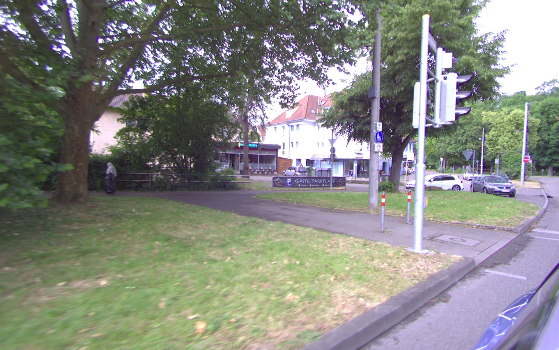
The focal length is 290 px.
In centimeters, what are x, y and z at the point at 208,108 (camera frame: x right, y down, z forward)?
(-436, -392, 1879)

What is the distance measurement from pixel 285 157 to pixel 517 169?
102 ft

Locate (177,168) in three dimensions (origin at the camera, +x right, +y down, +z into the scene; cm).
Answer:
(-614, -18, 1812)

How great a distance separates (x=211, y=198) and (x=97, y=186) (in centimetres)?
727

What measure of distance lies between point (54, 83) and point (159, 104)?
13131 mm

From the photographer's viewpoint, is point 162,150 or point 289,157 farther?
point 289,157

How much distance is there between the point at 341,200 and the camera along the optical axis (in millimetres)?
12882

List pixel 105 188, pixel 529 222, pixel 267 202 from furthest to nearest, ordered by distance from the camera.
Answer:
pixel 105 188 → pixel 267 202 → pixel 529 222

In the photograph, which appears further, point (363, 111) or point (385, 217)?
point (363, 111)

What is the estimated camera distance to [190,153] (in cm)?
1901

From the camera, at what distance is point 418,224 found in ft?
26.1

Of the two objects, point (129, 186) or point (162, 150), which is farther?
point (162, 150)

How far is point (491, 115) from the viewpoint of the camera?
49.2m

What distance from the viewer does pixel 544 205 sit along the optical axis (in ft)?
45.7

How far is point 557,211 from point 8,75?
18771 mm

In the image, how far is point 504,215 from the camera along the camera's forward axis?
30.7 feet

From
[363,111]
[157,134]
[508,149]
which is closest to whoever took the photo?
[157,134]

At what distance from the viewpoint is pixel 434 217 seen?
8978mm

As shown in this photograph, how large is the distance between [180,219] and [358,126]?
14107 mm

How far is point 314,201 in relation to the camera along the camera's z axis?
12.7 metres

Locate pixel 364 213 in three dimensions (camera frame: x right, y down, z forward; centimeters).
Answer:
(296, 136, 972)

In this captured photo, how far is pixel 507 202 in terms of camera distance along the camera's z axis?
1282cm

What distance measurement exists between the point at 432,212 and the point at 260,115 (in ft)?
71.7
